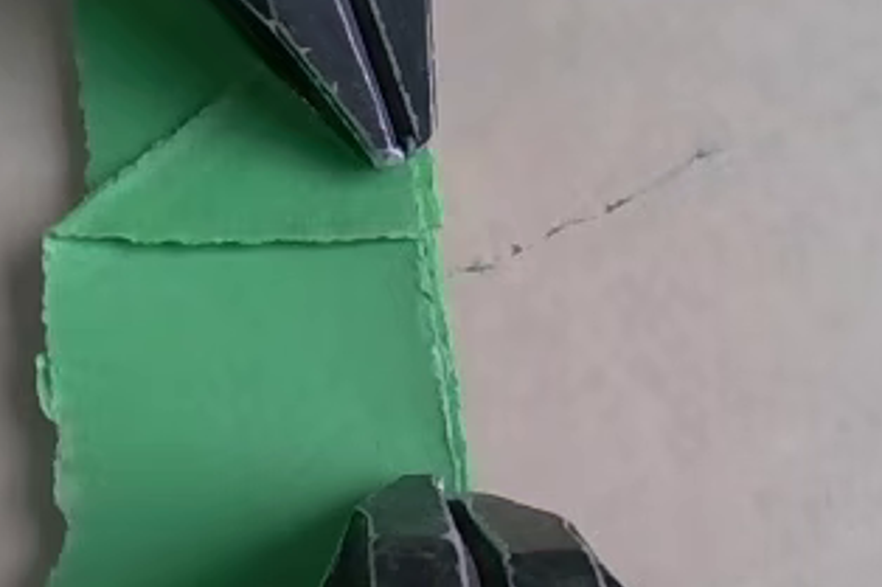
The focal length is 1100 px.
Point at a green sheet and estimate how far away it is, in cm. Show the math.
Pixel: (248, 352)
Edge pixels: (50, 411), (460, 422)
Apparent size = sqrt((460 - 50)^2 + (422 - 411)^2) = 410 px
Physical size: about 4.0 cm
Depth = focal length * physical size / apparent size = 1100 * 4.0 / 410 = 10.7 cm
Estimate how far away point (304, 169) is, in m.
0.11
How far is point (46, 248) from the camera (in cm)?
11.3
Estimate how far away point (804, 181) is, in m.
0.11
